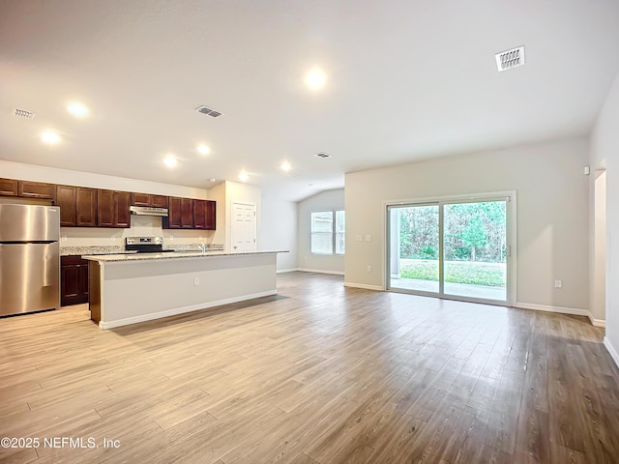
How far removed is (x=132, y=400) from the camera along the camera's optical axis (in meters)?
2.22

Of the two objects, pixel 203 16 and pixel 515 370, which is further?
pixel 515 370

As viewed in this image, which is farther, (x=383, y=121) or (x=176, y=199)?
(x=176, y=199)

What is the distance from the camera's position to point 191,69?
2930 mm

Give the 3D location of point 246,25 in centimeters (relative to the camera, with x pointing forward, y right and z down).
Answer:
(233, -50, -162)

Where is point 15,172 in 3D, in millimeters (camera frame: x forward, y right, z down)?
(5289, -5220, -1058)

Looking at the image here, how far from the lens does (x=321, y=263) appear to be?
10.1m

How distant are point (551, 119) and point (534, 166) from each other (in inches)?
46.7

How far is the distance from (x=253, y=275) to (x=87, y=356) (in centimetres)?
309

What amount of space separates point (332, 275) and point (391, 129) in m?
5.88

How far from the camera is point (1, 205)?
457 centimetres

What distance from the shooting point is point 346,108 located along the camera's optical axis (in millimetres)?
3809

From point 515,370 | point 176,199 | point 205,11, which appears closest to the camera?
point 205,11

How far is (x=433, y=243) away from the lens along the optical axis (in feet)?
19.7

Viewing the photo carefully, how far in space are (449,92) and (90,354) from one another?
4791mm

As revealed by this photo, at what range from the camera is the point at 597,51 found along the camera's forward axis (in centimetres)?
259

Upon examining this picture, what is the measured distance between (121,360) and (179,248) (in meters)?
4.86

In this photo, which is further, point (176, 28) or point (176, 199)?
point (176, 199)

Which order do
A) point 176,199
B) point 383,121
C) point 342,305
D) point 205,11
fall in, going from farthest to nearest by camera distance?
point 176,199, point 342,305, point 383,121, point 205,11

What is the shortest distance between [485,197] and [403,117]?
2539 millimetres

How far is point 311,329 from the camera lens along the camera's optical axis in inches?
154

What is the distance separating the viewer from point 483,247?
5.45 m

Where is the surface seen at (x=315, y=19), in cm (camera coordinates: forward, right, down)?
(225, 5, -161)
